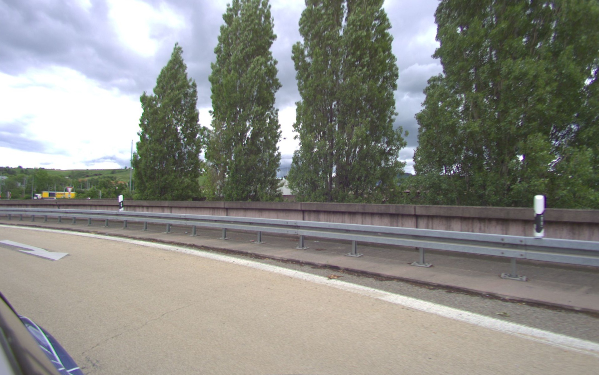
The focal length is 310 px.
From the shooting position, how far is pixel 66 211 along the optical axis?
1326 centimetres

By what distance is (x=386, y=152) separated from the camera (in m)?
19.0

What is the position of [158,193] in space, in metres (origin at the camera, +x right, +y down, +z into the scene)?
(-11.62, 0.57, 26.49)

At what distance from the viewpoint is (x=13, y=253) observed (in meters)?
7.77

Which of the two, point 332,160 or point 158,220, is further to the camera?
point 332,160

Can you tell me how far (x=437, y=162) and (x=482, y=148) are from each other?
1.84 metres

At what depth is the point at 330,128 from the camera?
17006mm

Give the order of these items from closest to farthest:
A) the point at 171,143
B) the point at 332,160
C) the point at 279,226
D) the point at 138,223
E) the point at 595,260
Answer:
the point at 595,260 < the point at 279,226 < the point at 138,223 < the point at 332,160 < the point at 171,143

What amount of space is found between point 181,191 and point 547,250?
2653 centimetres

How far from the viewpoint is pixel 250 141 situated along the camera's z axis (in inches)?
975

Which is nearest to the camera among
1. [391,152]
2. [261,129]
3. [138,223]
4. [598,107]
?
[598,107]

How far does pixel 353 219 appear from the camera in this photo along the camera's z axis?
737 centimetres

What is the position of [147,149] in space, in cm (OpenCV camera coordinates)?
(-1220, -299, 2575)

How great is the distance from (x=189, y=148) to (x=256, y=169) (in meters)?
9.03

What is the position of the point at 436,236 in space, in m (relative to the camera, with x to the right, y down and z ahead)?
(2.29, 0.79, 5.05)

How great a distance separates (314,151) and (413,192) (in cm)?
550

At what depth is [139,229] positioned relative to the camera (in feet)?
37.8

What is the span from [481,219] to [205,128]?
22.1 m

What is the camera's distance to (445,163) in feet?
45.4

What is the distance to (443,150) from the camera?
12.3 m

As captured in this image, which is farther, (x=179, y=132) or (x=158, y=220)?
(x=179, y=132)

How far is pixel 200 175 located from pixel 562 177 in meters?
25.3

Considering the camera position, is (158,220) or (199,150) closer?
(158,220)
